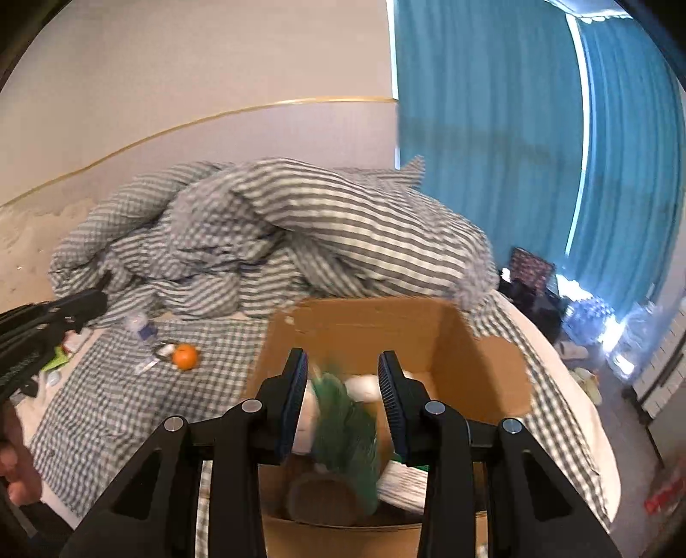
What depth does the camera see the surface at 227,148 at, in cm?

116.1 centimeters.

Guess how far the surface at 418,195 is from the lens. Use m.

0.499 meters.

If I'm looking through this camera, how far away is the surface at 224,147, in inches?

45.6 inches.

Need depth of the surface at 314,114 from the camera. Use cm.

111.0 centimeters.

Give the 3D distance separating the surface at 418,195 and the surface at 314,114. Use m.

0.954 meters.

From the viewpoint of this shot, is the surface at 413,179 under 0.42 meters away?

No.

